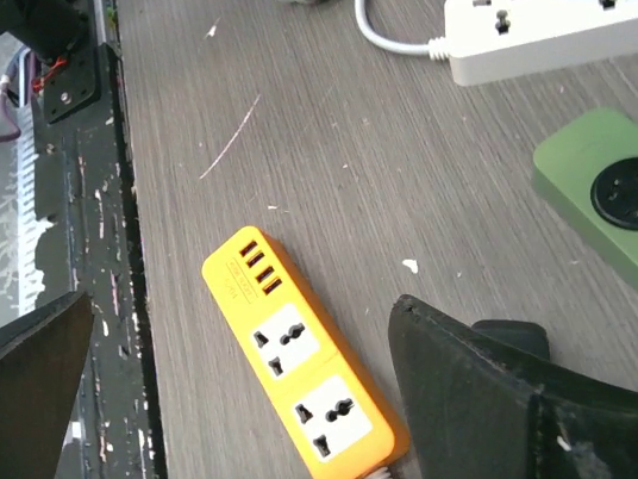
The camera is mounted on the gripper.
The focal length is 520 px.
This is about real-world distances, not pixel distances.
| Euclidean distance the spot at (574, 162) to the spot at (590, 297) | 7 centimeters |
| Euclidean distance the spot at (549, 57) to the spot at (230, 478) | 31 centimeters |
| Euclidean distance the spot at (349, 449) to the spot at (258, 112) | 25 centimeters |
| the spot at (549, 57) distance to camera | 31 centimeters |
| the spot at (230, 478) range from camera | 31 centimeters |
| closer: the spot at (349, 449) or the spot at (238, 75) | the spot at (349, 449) |
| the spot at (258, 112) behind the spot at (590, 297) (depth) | 12 centimeters |
